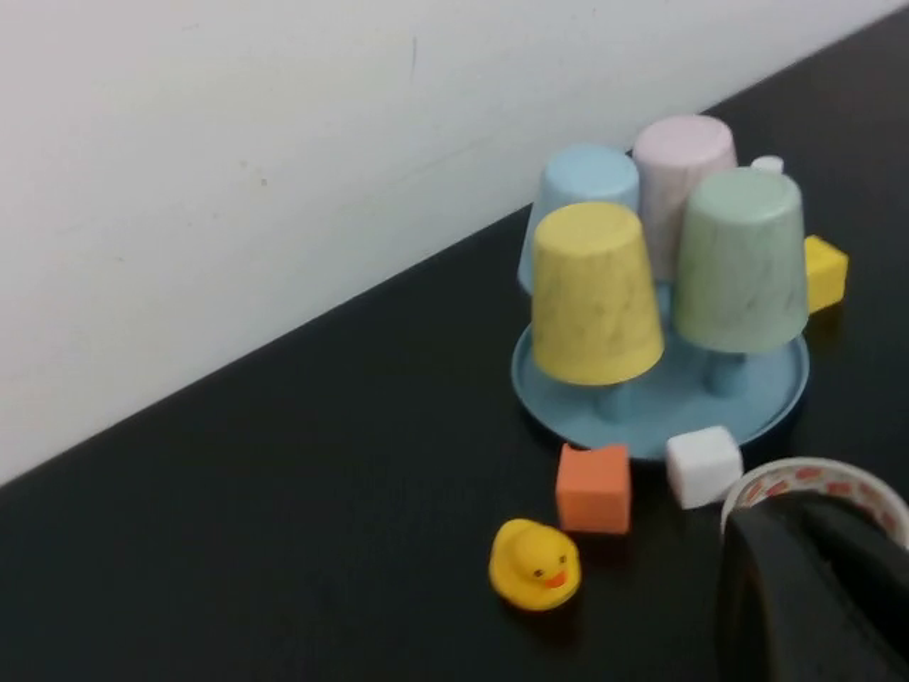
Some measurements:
(1) If a level laser beam moves downward across the image from its top, which of the yellow cup or the yellow duck does it cross first?
Solution: the yellow cup
(2) Is the right half of the image free of the yellow cup?
Solution: no
(3) Would the left arm have the shorter reach to the yellow cup, if arms stood at the photo's left and right edges?
Solution: no
